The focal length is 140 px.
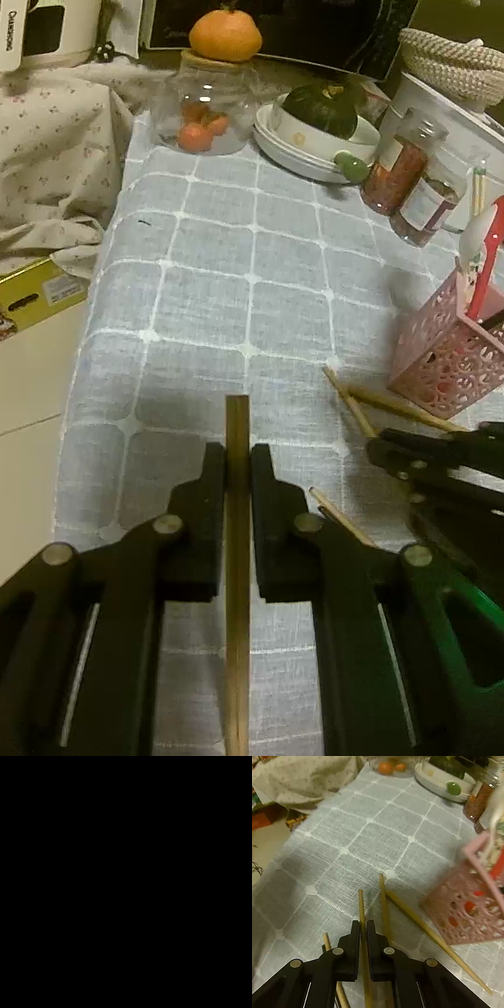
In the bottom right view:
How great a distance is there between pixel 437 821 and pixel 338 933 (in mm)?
244

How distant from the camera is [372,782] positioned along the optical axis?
10.51 inches

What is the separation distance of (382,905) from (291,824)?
1.809 feet

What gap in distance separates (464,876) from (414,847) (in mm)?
116

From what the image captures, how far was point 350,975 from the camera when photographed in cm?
6.0

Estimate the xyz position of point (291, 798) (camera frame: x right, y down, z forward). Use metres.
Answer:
(-0.330, -0.344, 0.395)

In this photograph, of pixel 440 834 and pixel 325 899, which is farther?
pixel 440 834

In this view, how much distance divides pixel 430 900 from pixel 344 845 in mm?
131

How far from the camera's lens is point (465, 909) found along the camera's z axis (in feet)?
0.300

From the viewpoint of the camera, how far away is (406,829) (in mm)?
202

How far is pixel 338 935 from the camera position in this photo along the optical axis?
133 mm

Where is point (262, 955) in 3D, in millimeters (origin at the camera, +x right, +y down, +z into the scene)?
(-141, 90, 107)

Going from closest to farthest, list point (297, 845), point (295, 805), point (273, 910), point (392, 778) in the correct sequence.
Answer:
1. point (273, 910)
2. point (297, 845)
3. point (392, 778)
4. point (295, 805)

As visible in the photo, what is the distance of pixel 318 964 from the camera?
0.195ft

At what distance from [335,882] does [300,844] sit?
9.1 cm

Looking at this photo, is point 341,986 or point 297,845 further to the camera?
point 297,845

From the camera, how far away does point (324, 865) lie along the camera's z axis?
0.166 metres

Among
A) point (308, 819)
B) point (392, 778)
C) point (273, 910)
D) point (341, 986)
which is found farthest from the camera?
point (392, 778)

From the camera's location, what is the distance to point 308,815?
482 millimetres

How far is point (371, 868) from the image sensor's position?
0.557 ft

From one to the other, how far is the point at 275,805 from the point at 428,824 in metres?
0.907

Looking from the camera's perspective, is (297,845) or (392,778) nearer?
(297,845)

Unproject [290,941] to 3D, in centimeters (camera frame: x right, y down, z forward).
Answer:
(-9.9, 6.7, 12.2)
